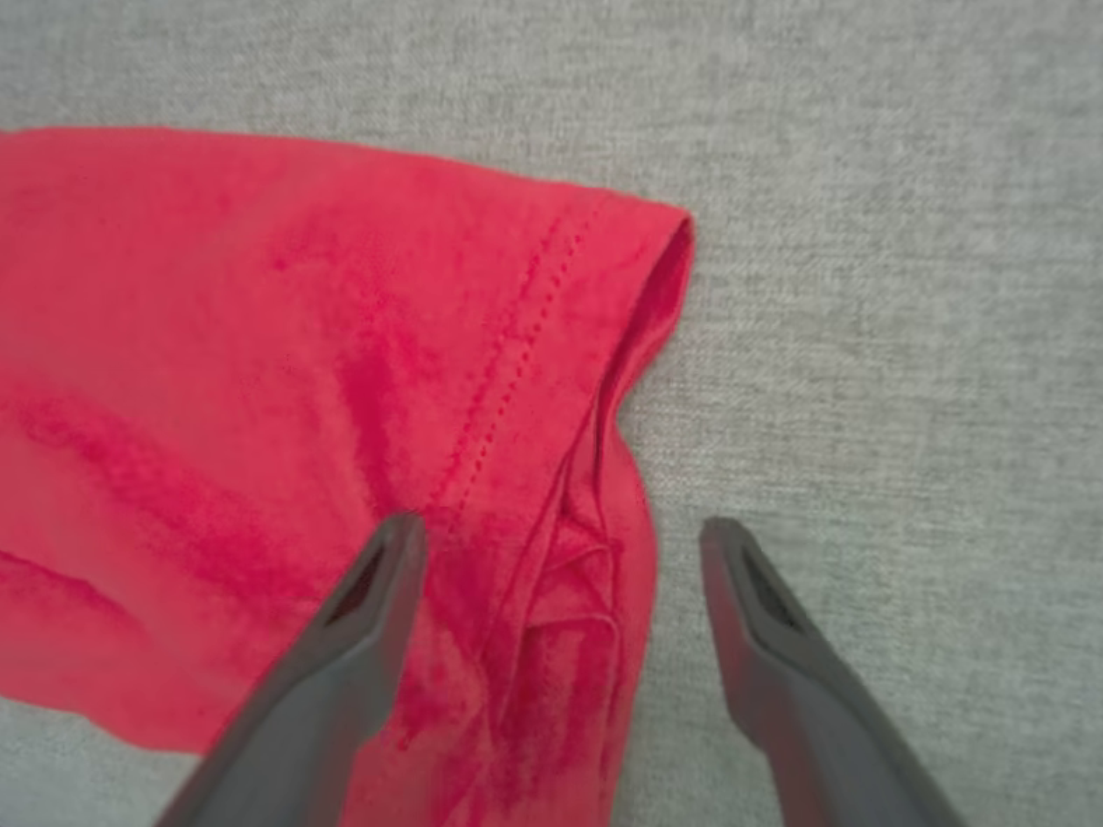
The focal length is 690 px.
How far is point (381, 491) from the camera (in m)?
0.123
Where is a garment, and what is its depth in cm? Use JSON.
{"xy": [67, 370], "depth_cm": 14.2}
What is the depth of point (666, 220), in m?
0.106
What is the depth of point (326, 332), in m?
0.119
